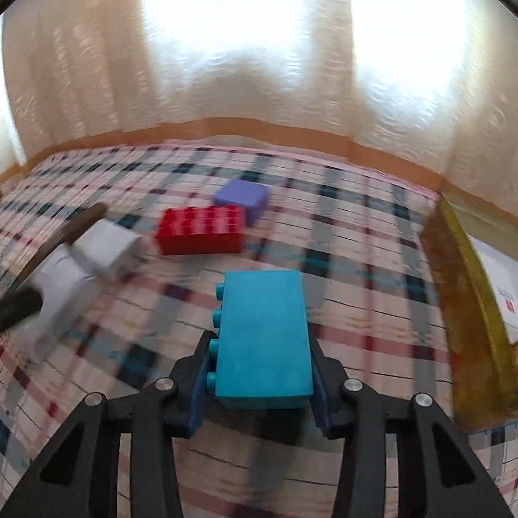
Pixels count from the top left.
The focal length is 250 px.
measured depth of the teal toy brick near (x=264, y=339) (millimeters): 98
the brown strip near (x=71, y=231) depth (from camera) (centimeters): 15.1
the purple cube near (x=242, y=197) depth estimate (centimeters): 18.9
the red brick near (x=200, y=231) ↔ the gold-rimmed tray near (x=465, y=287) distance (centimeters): 18.6
